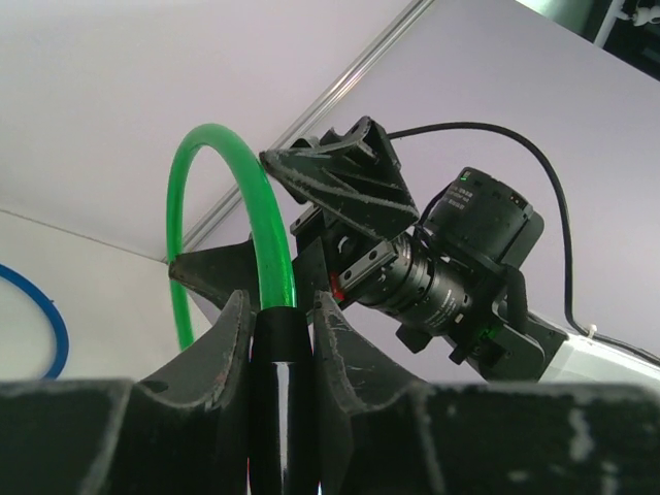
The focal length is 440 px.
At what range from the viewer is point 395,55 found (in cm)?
97.8

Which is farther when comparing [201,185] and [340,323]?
[201,185]

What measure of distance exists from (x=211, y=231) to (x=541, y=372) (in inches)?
32.16

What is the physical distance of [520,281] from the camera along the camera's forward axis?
32.1 centimetres

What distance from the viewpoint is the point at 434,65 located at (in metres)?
0.949

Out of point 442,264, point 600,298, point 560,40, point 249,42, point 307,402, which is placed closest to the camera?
point 307,402

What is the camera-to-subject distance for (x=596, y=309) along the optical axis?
2.581ft

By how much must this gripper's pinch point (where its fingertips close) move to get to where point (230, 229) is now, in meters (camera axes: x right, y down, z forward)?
(-0.215, -0.060, 0.852)

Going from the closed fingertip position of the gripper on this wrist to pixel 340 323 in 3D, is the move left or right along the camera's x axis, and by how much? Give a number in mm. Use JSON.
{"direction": "right", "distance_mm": 17}

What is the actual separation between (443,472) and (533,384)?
0.011 m

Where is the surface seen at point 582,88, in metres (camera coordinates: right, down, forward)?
(0.464, -0.296, 0.861)

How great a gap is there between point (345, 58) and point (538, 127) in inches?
16.07

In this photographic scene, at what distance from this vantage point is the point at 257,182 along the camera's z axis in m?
0.135

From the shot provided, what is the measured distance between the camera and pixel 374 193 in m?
0.237

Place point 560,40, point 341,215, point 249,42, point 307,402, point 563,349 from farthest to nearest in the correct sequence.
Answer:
point 560,40 > point 249,42 > point 563,349 > point 341,215 > point 307,402

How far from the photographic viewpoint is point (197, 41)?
2.185 feet

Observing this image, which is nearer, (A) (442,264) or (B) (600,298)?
(A) (442,264)

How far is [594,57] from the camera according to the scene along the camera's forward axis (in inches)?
34.03

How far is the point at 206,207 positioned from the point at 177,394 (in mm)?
946

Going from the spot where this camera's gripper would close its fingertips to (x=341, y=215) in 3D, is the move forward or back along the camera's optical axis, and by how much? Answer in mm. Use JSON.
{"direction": "forward", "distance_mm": 63}

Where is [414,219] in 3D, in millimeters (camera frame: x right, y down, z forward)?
(41, -14, 224)

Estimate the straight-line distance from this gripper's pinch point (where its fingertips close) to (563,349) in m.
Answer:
0.271

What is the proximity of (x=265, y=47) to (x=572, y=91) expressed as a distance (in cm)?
57.5

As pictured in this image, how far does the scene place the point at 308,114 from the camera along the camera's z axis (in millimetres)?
986

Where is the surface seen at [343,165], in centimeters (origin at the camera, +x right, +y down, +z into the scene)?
(0.7, -4.5, 24.4)

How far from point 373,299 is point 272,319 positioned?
0.171m

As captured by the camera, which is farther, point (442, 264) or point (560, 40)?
point (560, 40)
